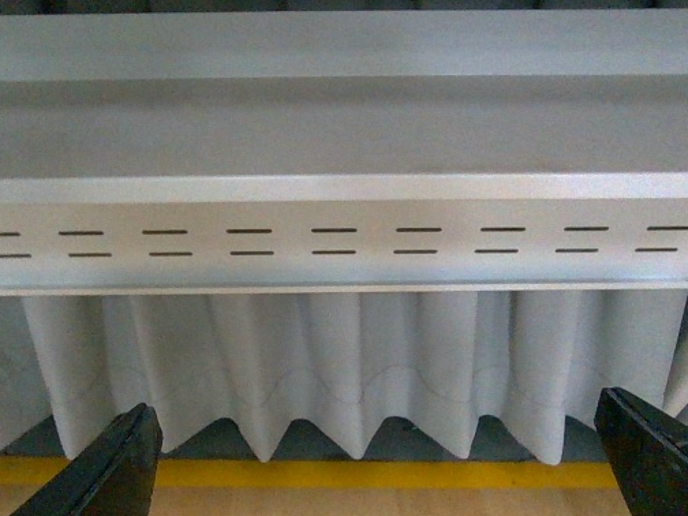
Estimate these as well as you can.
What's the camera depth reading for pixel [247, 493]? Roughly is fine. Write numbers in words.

seventy-four centimetres

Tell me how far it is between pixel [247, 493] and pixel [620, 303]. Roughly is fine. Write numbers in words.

fifty-five centimetres

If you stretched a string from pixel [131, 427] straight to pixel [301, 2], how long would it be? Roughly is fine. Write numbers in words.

fifty-four centimetres

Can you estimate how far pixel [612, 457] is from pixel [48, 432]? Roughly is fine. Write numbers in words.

eighty-six centimetres

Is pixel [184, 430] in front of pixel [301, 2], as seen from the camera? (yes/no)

no

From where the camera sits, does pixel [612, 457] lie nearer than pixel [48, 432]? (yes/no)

yes

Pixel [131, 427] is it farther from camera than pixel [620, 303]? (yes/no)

no

